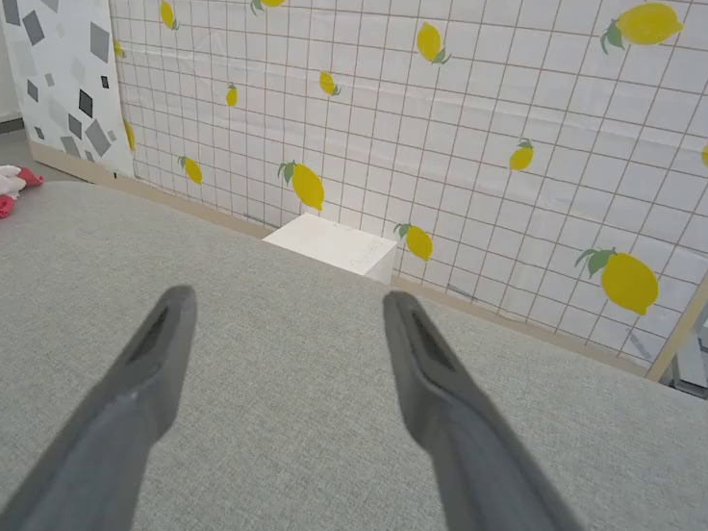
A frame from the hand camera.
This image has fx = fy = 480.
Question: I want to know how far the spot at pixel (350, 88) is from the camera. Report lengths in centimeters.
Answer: About 88.2 centimeters.

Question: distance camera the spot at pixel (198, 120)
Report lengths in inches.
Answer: About 42.5 inches.

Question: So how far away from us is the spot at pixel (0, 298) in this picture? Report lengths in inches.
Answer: About 13.0 inches.

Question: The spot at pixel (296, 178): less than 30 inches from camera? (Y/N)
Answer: N.

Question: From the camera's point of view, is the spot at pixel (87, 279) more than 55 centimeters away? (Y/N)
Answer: N.

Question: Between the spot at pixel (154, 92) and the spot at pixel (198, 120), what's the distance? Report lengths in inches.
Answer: About 6.1 inches.

